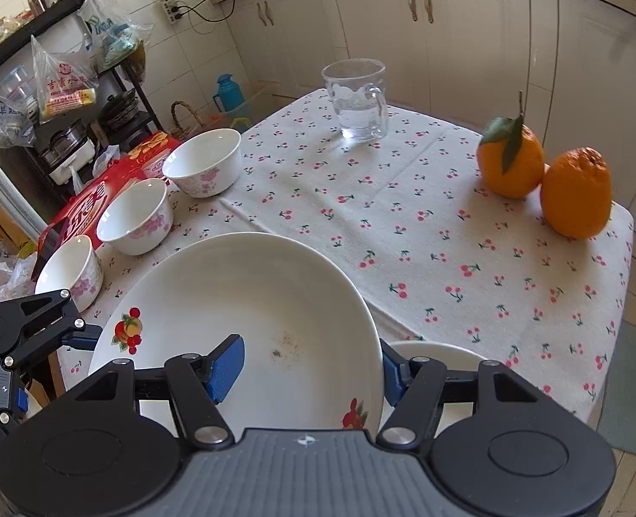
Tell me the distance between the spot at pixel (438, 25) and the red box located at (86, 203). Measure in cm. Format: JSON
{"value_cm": 113.5}
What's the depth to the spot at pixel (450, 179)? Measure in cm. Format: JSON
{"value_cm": 32.8}
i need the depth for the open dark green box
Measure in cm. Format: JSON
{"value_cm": null}
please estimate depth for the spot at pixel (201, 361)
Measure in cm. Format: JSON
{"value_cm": 9.9}
